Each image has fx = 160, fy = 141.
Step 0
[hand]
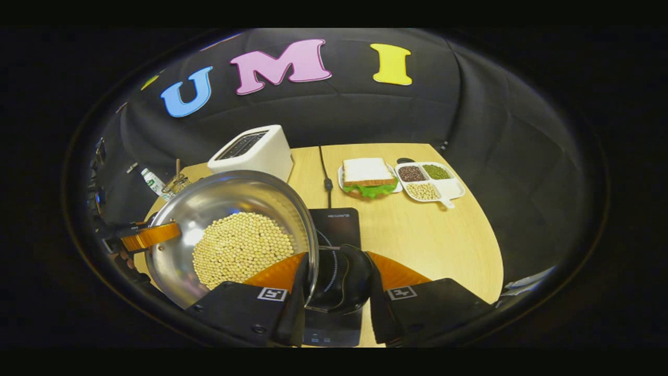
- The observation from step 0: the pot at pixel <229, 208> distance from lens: 8 in
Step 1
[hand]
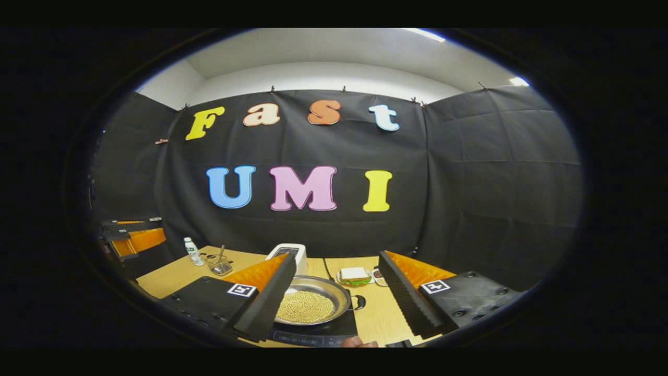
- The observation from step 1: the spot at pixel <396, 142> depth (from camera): 33 in
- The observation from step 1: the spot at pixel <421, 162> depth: 34 in
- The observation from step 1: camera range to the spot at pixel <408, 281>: 3 in
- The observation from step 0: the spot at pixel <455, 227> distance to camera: 10 in
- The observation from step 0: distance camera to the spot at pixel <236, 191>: 8 in
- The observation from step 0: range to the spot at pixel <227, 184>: 7 in
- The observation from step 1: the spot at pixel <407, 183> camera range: 34 in
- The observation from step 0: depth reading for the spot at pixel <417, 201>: 12 in
